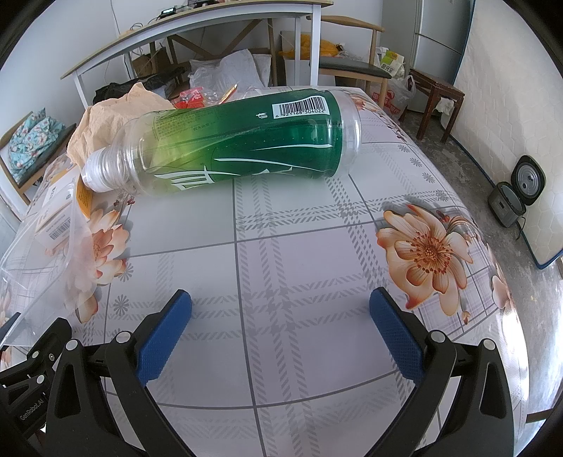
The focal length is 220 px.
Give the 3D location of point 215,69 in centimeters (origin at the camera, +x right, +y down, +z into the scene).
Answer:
(-37.1, -94.4, 96.0)

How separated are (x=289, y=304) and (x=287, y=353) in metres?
0.027

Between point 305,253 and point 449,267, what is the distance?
0.351ft

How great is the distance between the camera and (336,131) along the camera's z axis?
11.9cm

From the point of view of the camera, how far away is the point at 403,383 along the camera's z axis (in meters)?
0.080

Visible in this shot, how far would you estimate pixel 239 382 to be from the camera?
0.088 metres

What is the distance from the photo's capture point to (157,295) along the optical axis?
0.115 m

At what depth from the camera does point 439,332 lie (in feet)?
0.204

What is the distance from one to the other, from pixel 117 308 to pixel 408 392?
7.24 inches

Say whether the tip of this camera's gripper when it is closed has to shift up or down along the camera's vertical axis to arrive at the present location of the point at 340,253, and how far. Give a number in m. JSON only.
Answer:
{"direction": "up", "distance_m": 0.023}

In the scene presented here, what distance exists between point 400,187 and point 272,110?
12.4 cm

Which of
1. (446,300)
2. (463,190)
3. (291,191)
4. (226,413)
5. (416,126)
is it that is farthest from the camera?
(416,126)

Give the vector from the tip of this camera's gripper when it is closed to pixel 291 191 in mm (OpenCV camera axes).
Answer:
(8, -68, 34)

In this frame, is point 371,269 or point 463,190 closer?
point 371,269

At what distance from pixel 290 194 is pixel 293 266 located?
0.060m

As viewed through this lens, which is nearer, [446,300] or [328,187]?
[446,300]

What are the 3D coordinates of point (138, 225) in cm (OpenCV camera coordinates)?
(-11.4, -0.5, 14.8)

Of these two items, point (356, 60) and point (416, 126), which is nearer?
point (356, 60)

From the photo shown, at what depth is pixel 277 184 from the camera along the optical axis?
0.168m

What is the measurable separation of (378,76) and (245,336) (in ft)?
3.663

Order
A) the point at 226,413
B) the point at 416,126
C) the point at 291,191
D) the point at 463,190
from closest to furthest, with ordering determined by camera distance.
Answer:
the point at 226,413 < the point at 291,191 < the point at 463,190 < the point at 416,126

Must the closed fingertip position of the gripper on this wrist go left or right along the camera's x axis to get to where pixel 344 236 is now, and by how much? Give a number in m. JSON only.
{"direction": "right", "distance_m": 0.042}

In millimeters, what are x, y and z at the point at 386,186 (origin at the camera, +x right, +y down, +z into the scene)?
(92, -38, 165)

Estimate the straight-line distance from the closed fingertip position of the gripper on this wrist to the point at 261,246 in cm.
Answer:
3.1

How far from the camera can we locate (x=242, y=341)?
0.101 m

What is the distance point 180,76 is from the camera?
35.93 inches

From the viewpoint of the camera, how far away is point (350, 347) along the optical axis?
9.7 cm
